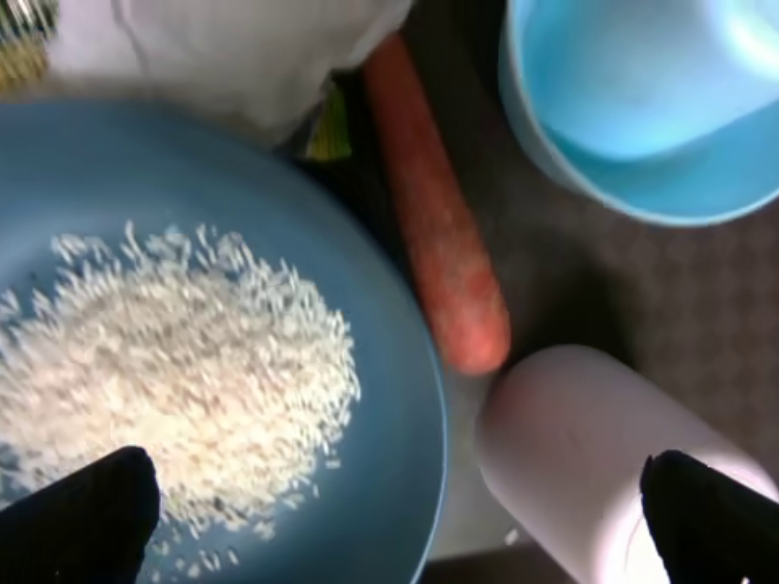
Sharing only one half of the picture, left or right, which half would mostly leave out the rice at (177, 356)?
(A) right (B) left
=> A
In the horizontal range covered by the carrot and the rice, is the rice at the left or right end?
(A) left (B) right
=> A
